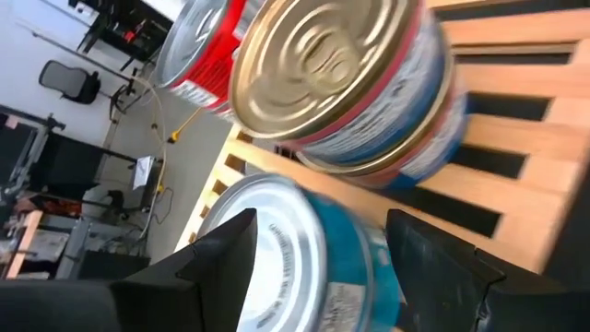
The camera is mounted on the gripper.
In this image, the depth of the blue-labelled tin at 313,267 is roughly 0.10 meters.
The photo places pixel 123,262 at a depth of 2.23 meters.
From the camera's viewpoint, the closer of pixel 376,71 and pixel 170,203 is pixel 376,71.
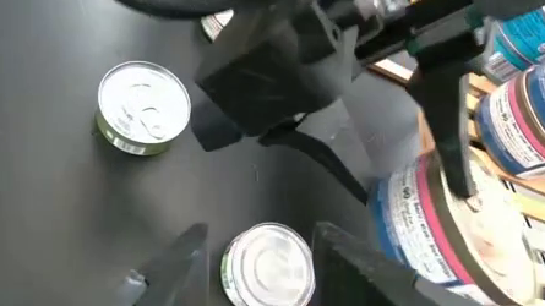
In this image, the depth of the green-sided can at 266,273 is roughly 0.35 meters.
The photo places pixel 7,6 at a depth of 0.37 meters.
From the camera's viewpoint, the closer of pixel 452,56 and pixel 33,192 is pixel 452,56.
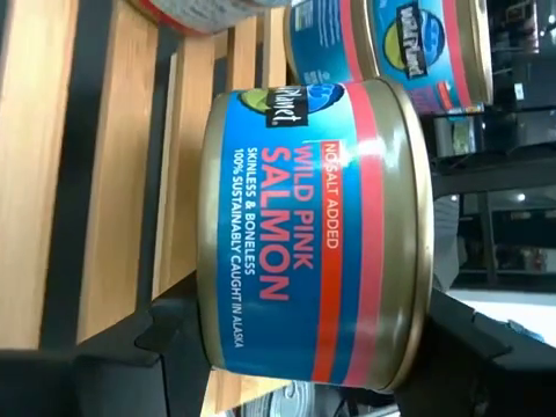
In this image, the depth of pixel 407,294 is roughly 0.07 meters.
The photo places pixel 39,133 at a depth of 0.09 meters.
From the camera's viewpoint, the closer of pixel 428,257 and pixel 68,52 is pixel 428,257.
